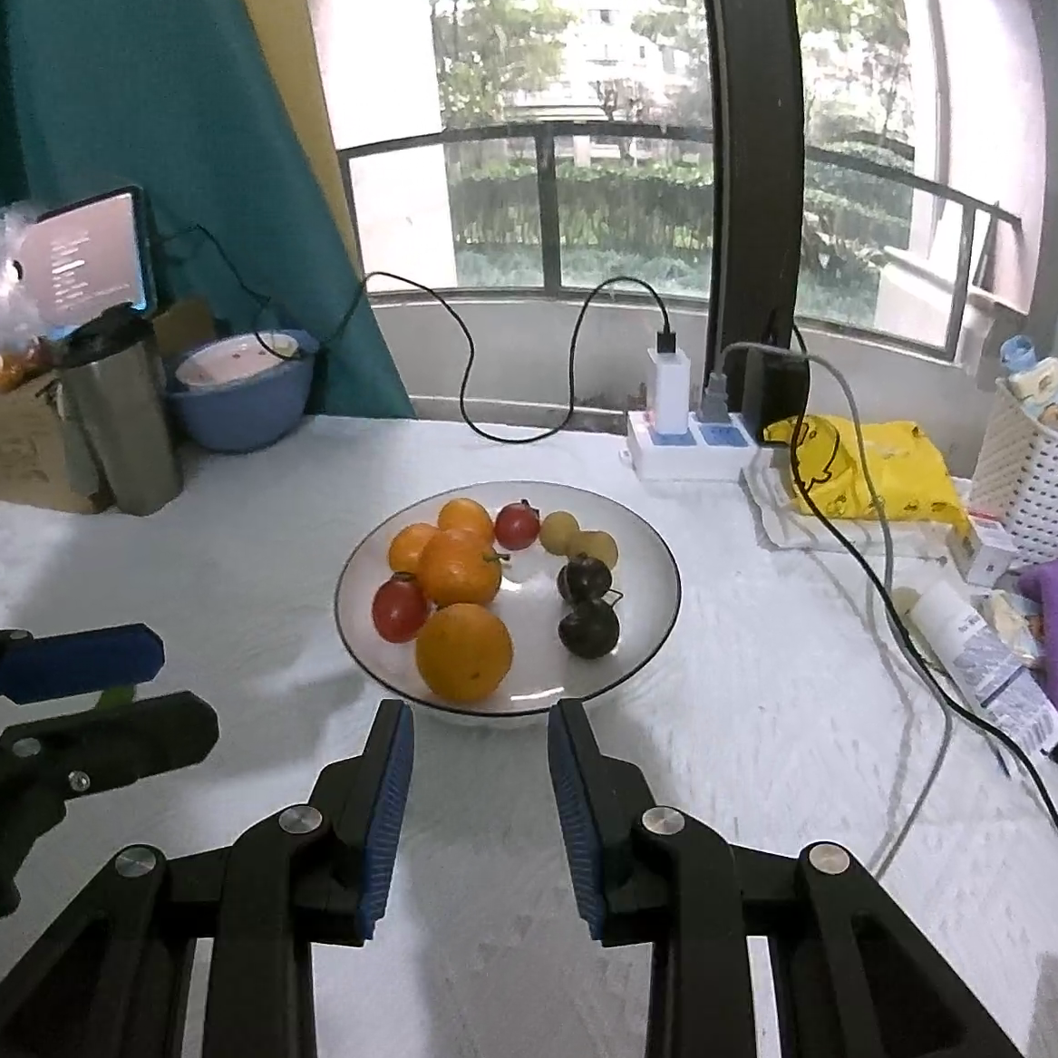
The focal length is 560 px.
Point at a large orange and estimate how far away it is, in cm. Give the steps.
Location: (464, 645)
Edge pixels: (424, 625), (501, 680)
Apparent size = √((501 − 424)² + (680 − 625)²) = 95 px
True size ≈ 4.1 cm
Depth = focal length × true size ÷ apparent size = 560 × 4.1 ÷ 95 = 24.2 cm
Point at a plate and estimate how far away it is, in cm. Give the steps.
Location: (529, 603)
Edge pixels: (335, 599), (680, 599)
Apparent size = 680 − 335 = 345 px
True size ≈ 17.4 cm
Depth = focal length × true size ÷ apparent size = 560 × 17.4 ÷ 345 = 28.2 cm
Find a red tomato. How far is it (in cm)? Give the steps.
Location: (398, 607)
Edge pixels: (376, 628), (421, 591)
Apparent size = √((421 − 376)² + (628 − 591)²) = 58 px
True size ≈ 2.9 cm
Depth = focal length × true size ÷ apparent size = 560 × 2.9 ÷ 58 = 28.0 cm
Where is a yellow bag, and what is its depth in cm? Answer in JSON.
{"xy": [912, 480], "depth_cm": 27.7}
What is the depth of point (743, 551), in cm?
32.2
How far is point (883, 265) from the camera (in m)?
1.431
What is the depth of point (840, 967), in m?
0.043
